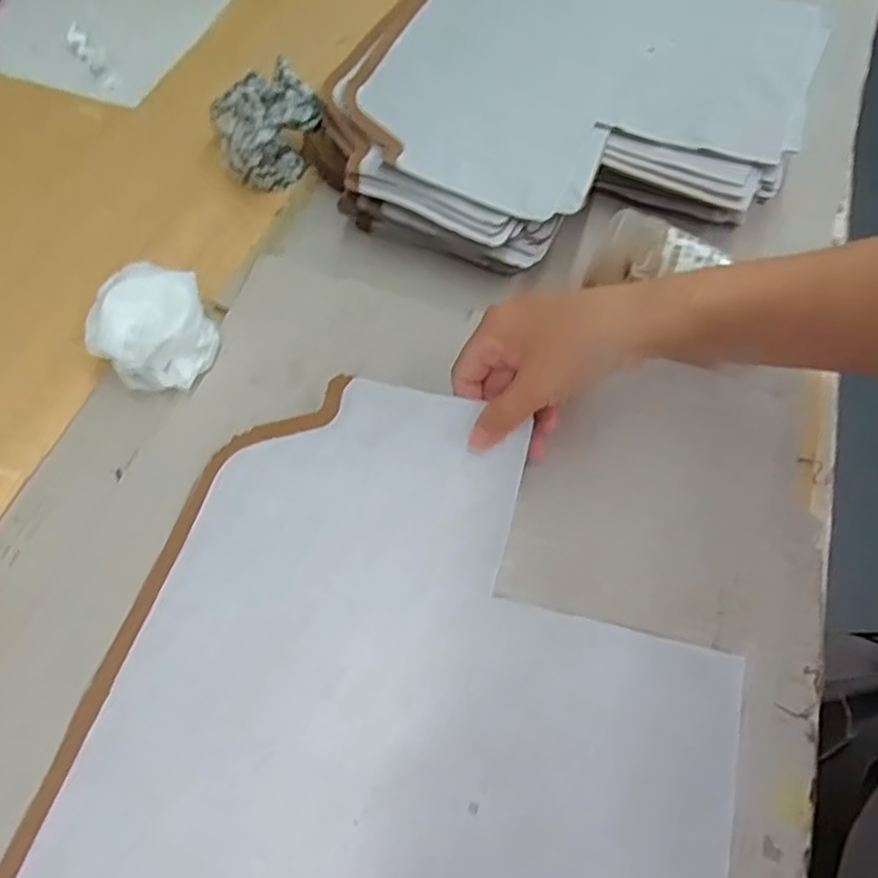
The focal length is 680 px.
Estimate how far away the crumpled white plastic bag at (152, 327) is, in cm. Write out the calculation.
Edge pixels: (84, 327), (219, 327)
Physical size ~ 8.7 cm
Size in pixels = 219 - 84 = 135 px
Depth = focal length * physical size / size in pixels = 680 * 8.7 / 135 = 43.8 cm
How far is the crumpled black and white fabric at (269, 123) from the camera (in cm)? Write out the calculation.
Edge pixels: (228, 88), (301, 177)
Physical size ~ 9.0 cm
Size in pixels = sqrt((301 - 228)**2 + (177 - 88)**2) = 115 px
Depth = focal length * physical size / size in pixels = 680 * 9.0 / 115 = 53.2 cm
